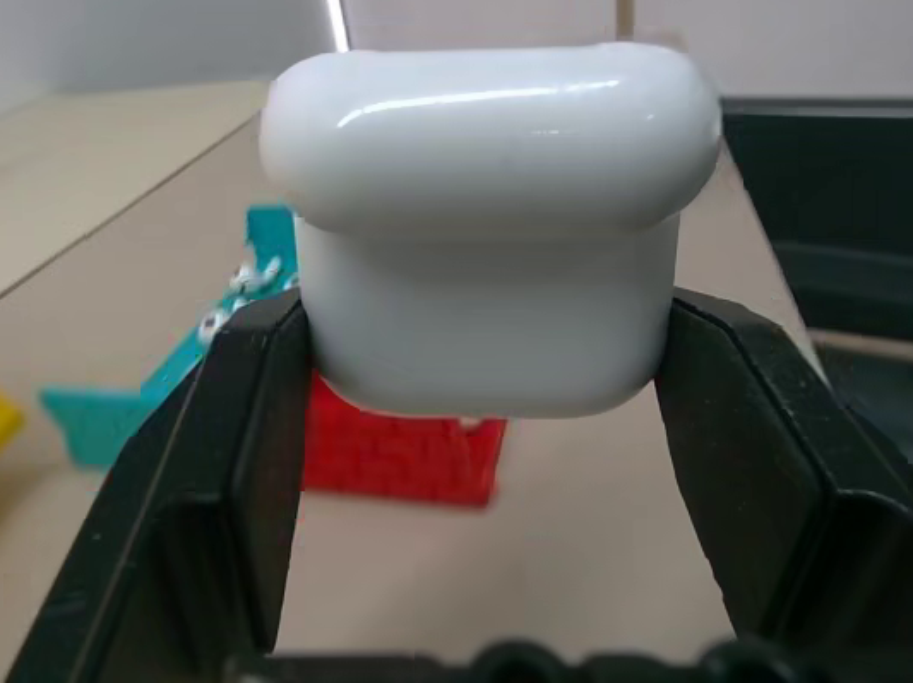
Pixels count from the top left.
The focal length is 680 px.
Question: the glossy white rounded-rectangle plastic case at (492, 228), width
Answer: 4.7 centimetres

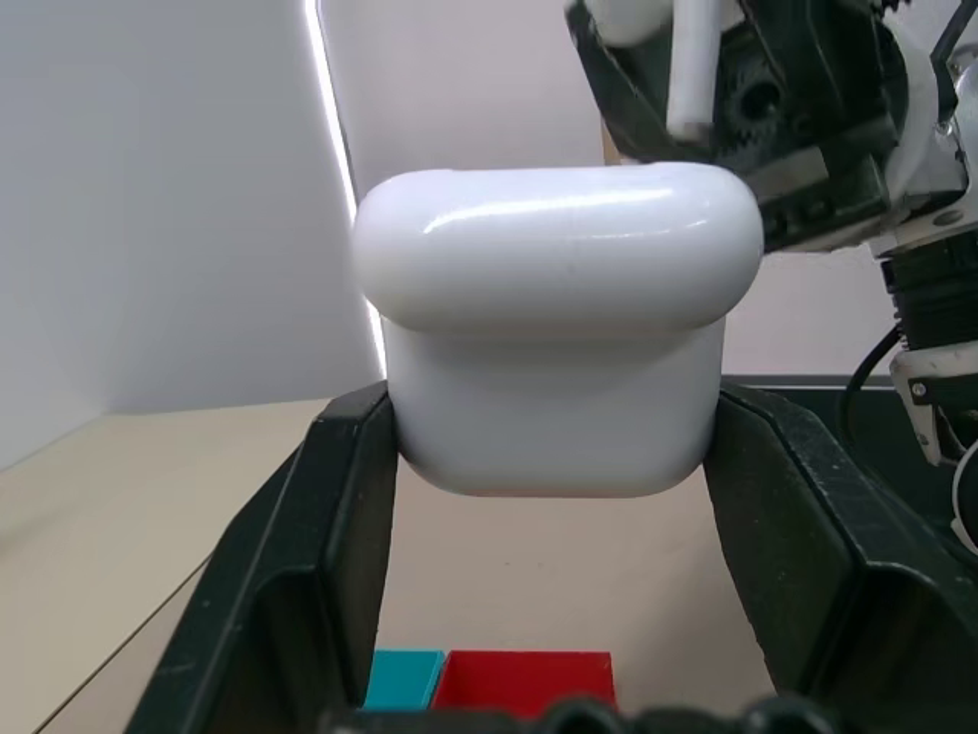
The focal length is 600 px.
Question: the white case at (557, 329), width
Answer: 4.6 centimetres

